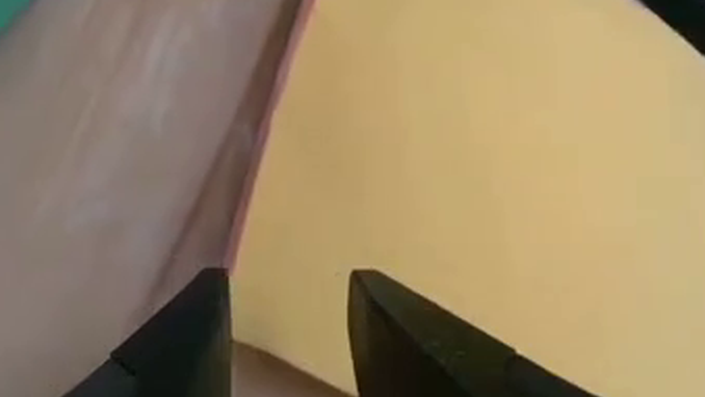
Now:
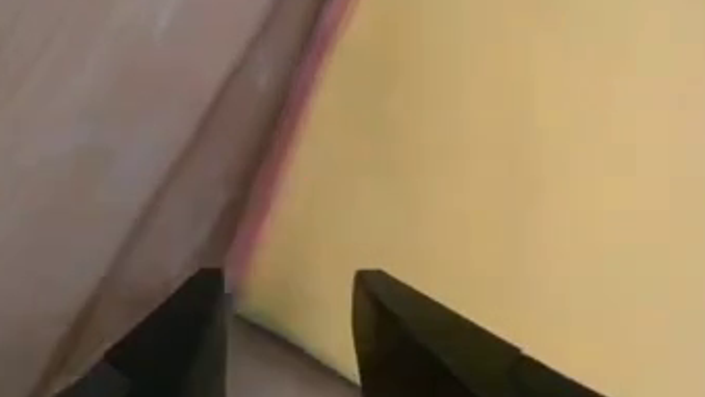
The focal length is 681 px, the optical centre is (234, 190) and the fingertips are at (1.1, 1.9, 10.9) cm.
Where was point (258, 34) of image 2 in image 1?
[237, 114]
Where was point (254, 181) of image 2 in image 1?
[235, 217]
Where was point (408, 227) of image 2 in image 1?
[380, 251]
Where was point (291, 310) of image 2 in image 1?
[283, 334]
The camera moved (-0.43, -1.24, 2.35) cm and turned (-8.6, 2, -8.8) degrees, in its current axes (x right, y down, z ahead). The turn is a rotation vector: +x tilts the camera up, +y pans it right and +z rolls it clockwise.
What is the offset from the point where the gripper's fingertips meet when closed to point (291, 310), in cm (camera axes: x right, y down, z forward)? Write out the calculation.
Match in image 1: (283, 334)
Lens distortion: small
Without the rotation = (283, 334) rotated by (8.6, -2, 8.8) degrees = (244, 234)
Parallax in y = 234 − 310 = -76 px
Pixels from centre = 234 − 190 = 44 px
Depth = (focal length × move down − pixels from centre × move ahead) ÷ parallax = (681 × (-1.24) − 44 × 2.35) ÷ (-76) = (-844.44 − 103.4) ÷ (-76) = -947.84 ÷ (-76) = 12.5 cm
Right of the camera = (x − centre x) × depth ÷ focal length = (291 − 234) × 12.5 ÷ 681 = 1.0 cm
Down from the camera = (y − centre y) × depth ÷ focal length = (310 − 190) × 12.5 ÷ 681 = 2.2 cm
From the fingertips = (right, down, depth) − fingertips = (1.0, 2.2, 12.5) − (1.1, 1.9, 10.9) = (-0.1, 0.3, 1.6) cm
Would closing now pinch that exact spot? maybe
